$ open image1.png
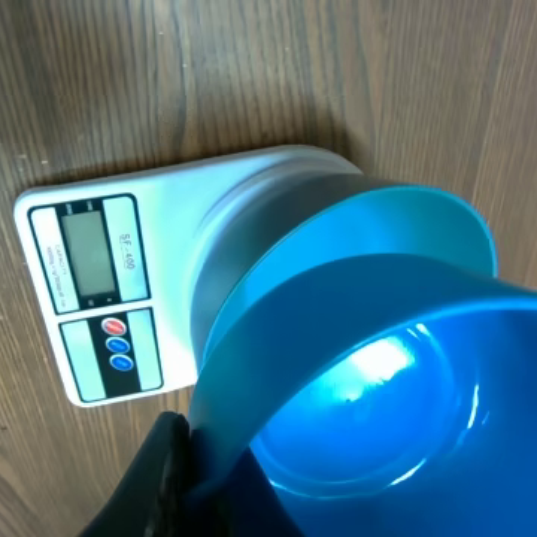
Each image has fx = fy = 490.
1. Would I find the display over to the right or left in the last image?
left
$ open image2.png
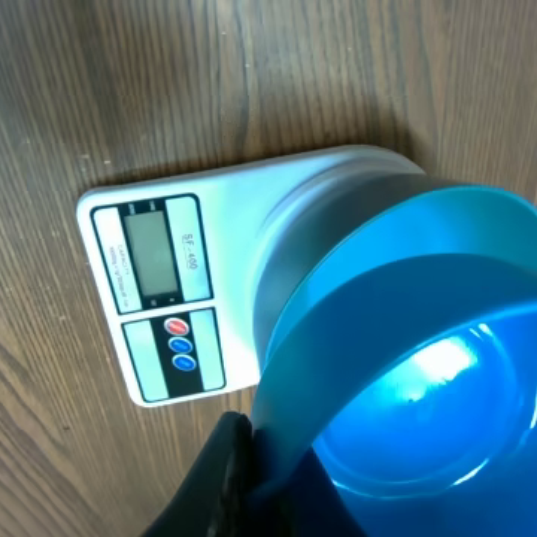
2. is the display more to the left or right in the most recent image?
left
